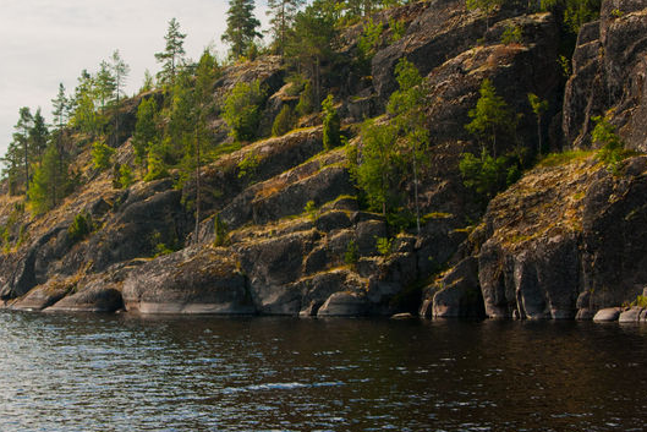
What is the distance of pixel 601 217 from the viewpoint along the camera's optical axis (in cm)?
7626

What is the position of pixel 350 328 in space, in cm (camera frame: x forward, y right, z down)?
(7268, 238, 1081)

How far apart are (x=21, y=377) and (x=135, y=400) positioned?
42.6 feet

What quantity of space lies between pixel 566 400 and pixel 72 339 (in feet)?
159

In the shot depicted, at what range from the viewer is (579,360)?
48534 millimetres

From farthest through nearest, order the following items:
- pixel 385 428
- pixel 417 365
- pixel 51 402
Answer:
1. pixel 417 365
2. pixel 51 402
3. pixel 385 428

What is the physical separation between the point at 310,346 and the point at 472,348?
12.3m

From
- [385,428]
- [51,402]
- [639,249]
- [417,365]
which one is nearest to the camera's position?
[385,428]

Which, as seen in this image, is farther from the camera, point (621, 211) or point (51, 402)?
point (621, 211)

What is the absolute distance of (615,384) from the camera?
131 ft

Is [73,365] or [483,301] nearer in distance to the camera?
[73,365]

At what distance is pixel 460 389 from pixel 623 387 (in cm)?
777

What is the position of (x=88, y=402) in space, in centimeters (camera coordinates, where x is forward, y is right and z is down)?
(3954, -1291, 1020)

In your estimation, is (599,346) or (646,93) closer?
(599,346)

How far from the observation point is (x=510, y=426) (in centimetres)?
3238

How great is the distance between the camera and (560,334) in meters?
62.6

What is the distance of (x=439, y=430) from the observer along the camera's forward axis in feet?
105

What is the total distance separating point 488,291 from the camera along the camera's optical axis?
81533 mm

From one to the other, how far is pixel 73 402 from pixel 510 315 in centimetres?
5206

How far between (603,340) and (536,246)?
71.3 feet

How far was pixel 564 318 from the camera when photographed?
251 ft

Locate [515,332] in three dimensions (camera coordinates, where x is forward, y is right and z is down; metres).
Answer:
(66.01, 16.12, 9.78)

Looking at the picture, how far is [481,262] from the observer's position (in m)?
83.0
